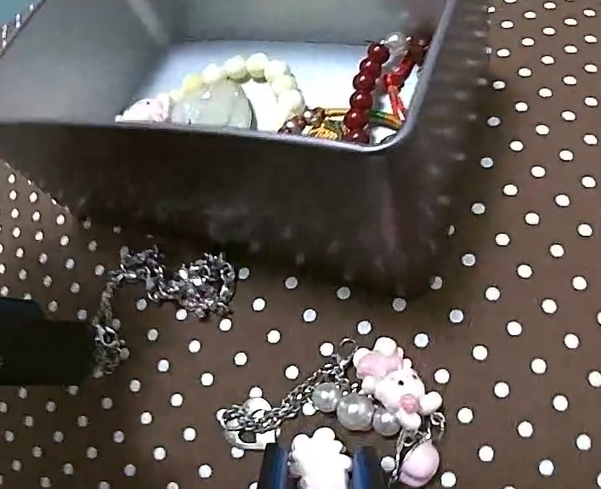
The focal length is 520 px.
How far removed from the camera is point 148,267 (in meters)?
0.175

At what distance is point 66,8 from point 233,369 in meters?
0.143

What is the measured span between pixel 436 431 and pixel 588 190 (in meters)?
0.087

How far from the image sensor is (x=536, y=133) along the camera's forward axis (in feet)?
0.514

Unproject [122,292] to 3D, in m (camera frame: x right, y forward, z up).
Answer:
(-0.062, 0.174, -0.015)

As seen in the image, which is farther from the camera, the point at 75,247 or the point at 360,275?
the point at 75,247

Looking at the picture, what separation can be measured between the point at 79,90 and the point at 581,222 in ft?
0.603

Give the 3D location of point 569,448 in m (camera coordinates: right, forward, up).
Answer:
(0.069, 0.114, -0.050)

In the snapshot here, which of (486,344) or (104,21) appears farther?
(104,21)

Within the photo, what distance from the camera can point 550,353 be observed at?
0.126m

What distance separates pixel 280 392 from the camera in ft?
0.469

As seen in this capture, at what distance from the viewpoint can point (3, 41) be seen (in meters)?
0.292

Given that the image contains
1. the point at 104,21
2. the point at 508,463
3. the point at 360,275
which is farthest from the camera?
the point at 104,21

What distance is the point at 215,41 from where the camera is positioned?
21.8cm

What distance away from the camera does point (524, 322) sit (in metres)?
0.132

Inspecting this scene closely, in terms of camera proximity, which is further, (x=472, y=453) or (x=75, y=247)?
(x=75, y=247)

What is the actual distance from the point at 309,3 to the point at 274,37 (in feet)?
0.092

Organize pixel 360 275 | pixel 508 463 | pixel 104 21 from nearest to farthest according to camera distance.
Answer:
pixel 508 463, pixel 360 275, pixel 104 21

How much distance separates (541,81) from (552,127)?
0.071ft

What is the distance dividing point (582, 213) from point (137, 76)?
0.181 meters

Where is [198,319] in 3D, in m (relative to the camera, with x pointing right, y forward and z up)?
(-0.032, 0.160, -0.023)

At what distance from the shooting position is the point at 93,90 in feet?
0.639

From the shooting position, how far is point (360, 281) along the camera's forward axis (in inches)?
5.79
